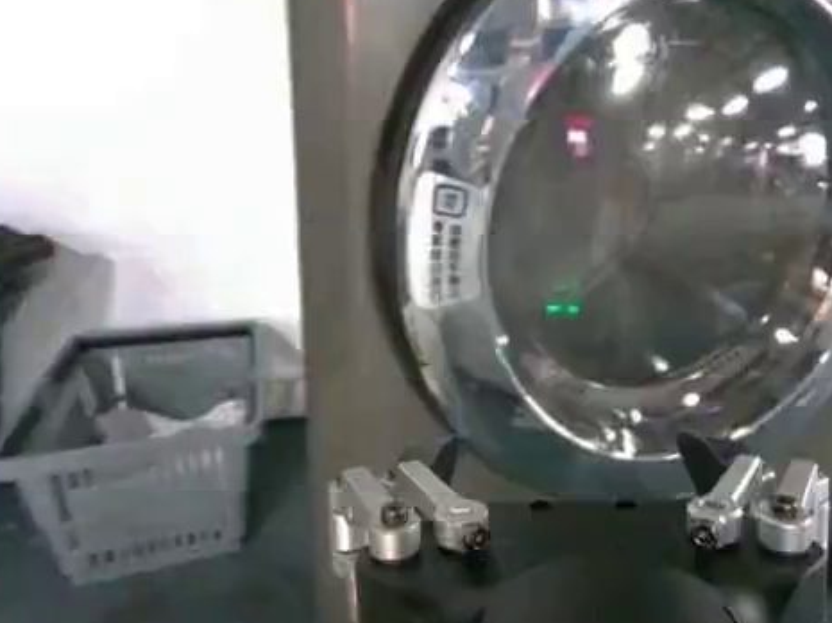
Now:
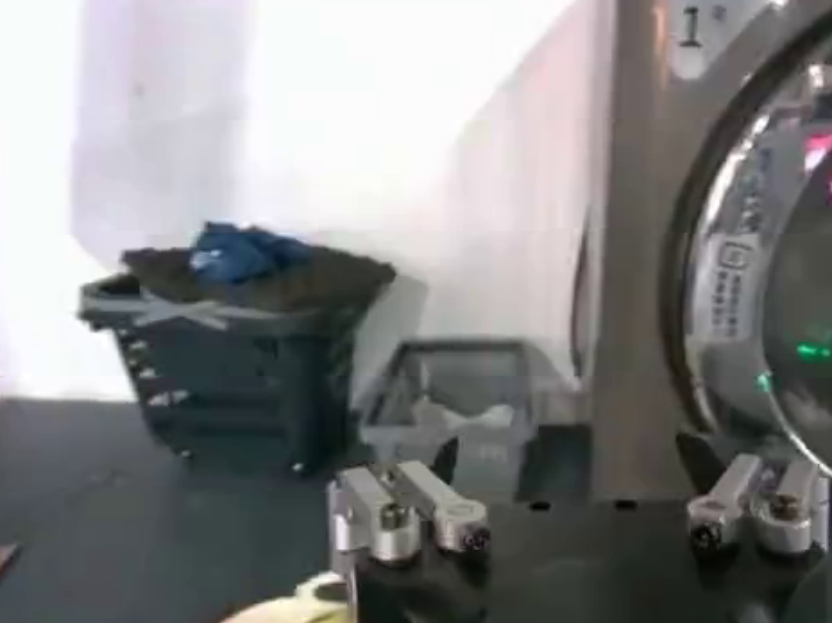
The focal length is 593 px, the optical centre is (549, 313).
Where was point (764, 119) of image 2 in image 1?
[471, 37]
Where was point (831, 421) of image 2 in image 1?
[571, 383]
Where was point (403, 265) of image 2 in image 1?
[67, 238]
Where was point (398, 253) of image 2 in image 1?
[60, 222]
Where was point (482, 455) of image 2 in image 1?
[188, 468]
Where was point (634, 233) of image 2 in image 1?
[331, 177]
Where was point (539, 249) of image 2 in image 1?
[262, 214]
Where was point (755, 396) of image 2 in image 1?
[489, 364]
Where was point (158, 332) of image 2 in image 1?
out of view
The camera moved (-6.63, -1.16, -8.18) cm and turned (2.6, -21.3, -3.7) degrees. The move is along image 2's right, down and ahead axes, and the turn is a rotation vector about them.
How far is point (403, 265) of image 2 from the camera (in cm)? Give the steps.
In image 1: (67, 238)
Lens distortion: small
With the camera's turn undone = (67, 238) rotated by (-2.6, 21.3, 3.7) degrees = (363, 258)
Disparity in x = 363 − 403 = -40 px
Pixels from centre = 363 − 549 = -186 px
Depth = (focal length × move right − pixels from centre × move ahead) / disparity = (593 × (-6.63) − (-186) × (-8.18)) / (-40) = (-3931.59 − 1521.48) / (-40) = -5453.07 / (-40) = 136.3 cm
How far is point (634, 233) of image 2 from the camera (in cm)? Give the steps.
In image 1: (331, 177)
Lens distortion: small
With the camera's turn undone = (331, 177) rotated by (-2.6, 21.3, 3.7) degrees = (569, 206)
Disparity in x = 569 − 634 = -65 px
Pixels from centre = 569 − 549 = 20 px
Depth = (focal length × move right − pixels from centre × move ahead) / disparity = (593 × (-6.63) − 20 × (-8.18)) / (-65) = (-3931.59 − (-163.6)) / (-65) = -3767.99 / (-65) = 58.0 cm
